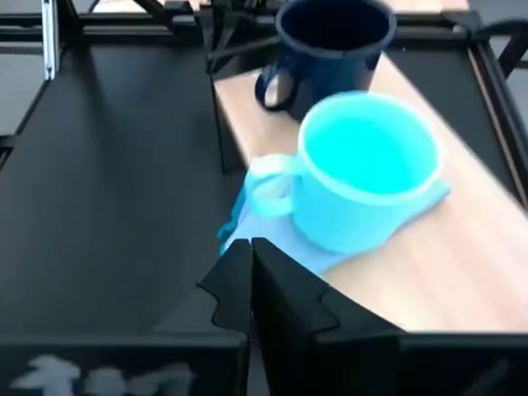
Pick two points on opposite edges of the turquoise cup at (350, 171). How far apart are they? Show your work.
Physical size ≈ 10.8 cm
Edge pixels: (291, 217), (419, 120)
Size in the image = √((419 - 291)² + (217 - 120)²) = 161 px
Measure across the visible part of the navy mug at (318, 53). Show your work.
Physical size ≈ 8.4 cm
Edge pixels: (280, 42), (373, 70)
Size in the image = √((373 - 280)² + (70 - 42)²) = 97 px
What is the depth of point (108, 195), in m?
0.535
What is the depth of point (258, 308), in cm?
8.9
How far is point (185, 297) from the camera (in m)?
0.442
